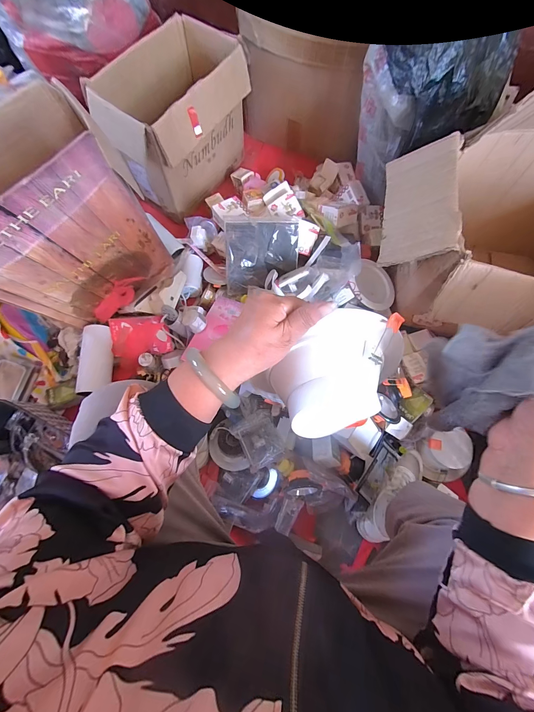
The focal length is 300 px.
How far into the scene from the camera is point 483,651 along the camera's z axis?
25.0cm

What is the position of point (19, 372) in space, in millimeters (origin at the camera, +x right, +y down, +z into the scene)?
(-658, 43, 792)

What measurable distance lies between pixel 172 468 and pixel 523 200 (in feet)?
3.65

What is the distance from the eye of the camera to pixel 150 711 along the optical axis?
15.4 centimetres

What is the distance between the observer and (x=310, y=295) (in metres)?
0.74

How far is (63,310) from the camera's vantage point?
0.67 metres

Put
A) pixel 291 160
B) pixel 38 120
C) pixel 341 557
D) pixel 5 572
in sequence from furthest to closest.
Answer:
1. pixel 291 160
2. pixel 341 557
3. pixel 38 120
4. pixel 5 572

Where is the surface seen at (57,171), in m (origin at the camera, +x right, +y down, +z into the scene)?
(-0.283, -0.248, 0.401)

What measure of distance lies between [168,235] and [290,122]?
546mm

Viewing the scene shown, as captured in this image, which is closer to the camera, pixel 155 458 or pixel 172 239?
pixel 155 458

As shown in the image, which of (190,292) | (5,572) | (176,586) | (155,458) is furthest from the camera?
(190,292)

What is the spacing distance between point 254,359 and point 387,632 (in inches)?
10.36

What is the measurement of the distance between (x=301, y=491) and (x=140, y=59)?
3.737 ft

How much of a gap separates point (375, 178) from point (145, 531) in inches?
38.59

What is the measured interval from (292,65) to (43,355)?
1009 mm

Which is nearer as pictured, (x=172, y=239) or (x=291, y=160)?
(x=172, y=239)

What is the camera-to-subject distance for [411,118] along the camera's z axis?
660 mm

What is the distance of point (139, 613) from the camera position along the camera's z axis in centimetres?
20.9

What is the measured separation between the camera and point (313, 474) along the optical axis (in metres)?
0.67

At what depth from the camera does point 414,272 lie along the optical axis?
2.385 feet

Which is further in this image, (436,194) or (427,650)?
(436,194)

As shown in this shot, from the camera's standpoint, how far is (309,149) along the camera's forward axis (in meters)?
1.04

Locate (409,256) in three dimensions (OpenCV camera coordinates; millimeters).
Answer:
(289, -201, 602)
